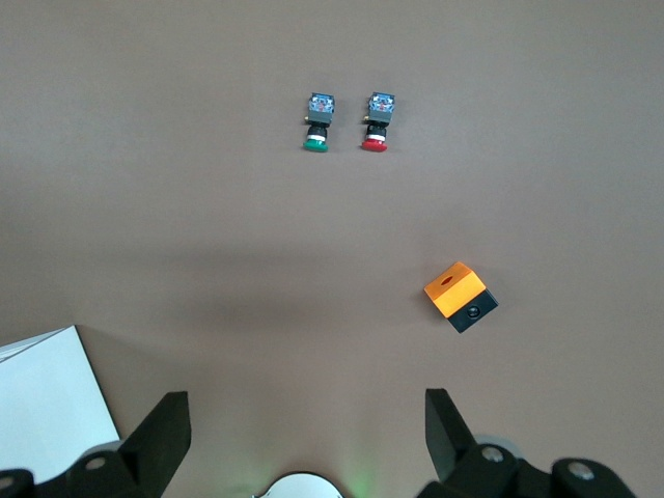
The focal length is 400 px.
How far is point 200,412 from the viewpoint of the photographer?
700 mm

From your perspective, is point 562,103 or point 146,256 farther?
point 146,256

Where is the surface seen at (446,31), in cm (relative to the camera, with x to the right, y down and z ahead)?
(16.4, -32.1, 58.4)

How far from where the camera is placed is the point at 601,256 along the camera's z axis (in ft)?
2.08

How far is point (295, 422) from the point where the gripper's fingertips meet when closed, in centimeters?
59.0

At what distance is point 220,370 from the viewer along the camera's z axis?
68.5cm

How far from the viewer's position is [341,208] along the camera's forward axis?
632 millimetres

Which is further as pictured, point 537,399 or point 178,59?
point 537,399

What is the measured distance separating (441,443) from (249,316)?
56.9 centimetres

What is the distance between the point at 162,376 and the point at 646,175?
2.783ft

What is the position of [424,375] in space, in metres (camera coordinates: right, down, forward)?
(0.153, 0.210, 0.677)

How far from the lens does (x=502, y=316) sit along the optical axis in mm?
656

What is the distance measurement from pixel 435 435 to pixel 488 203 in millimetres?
546

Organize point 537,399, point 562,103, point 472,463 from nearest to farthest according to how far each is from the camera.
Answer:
point 472,463 → point 562,103 → point 537,399

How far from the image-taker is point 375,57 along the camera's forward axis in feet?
1.95

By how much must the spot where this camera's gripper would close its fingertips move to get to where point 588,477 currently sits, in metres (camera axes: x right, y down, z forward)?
(0.070, -0.007, -0.072)

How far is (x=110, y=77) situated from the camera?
60.7cm

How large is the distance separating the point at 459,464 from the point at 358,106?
57.1 centimetres

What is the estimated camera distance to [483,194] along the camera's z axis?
0.62 metres

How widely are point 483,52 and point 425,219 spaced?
259 mm

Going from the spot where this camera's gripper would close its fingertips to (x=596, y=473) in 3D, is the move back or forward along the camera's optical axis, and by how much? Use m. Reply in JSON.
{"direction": "back", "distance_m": 0.071}

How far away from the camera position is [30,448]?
52.8 cm

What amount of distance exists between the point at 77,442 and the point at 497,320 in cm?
68.5

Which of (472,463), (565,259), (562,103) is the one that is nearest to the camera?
(472,463)

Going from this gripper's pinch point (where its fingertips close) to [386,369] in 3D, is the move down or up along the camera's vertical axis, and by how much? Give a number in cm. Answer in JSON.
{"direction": "down", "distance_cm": 14.2}

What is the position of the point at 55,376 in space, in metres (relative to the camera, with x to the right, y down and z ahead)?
(-0.421, 0.190, 0.600)

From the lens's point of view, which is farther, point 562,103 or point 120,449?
point 562,103
